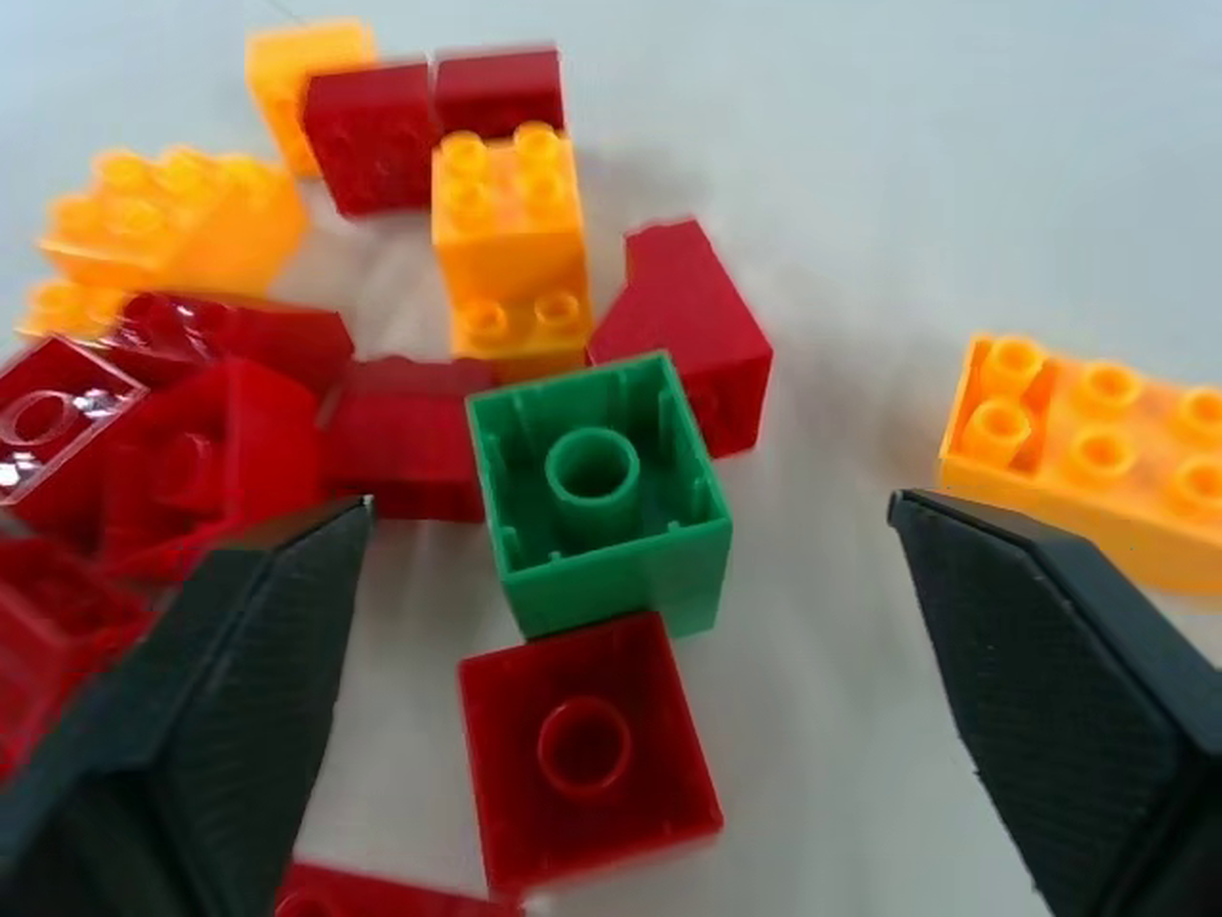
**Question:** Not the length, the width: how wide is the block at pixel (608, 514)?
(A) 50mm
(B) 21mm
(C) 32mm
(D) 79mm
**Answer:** C

